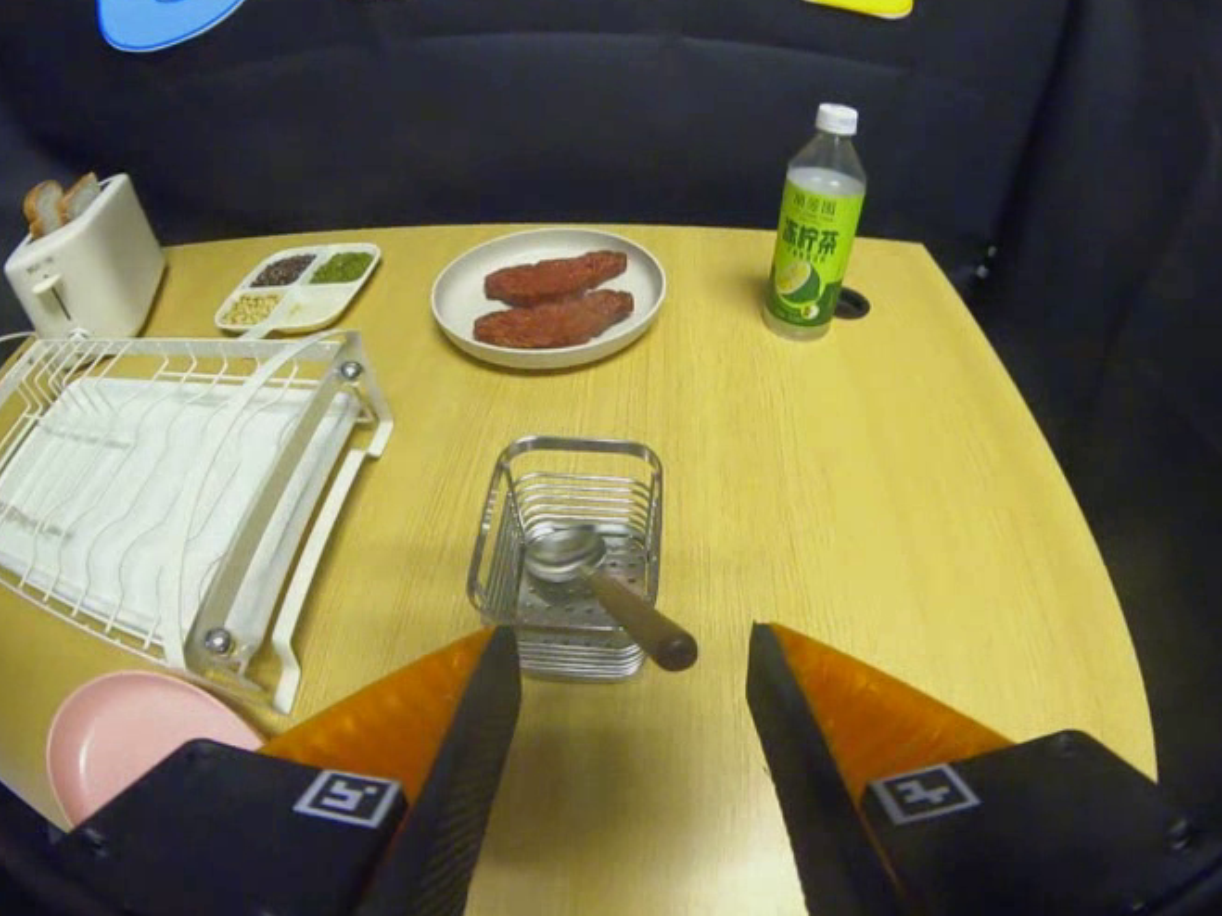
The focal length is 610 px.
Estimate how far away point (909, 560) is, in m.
0.32
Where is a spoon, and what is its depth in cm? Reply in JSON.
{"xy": [566, 551], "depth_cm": 29.3}
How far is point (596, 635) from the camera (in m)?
0.24
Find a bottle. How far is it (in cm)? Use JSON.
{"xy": [822, 175], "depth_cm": 39.1}
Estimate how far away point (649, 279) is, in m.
0.52
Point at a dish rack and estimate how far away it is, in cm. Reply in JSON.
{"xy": [138, 481], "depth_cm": 34.3}
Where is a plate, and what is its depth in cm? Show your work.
Location: (458, 305)
Opposite edges: (431, 298), (662, 298)
Apparent size = 662 - 431 = 231 px
True size ≈ 20.1 cm
Depth = focal length * true size / apparent size = 610 * 20.1 / 231 = 53.1 cm
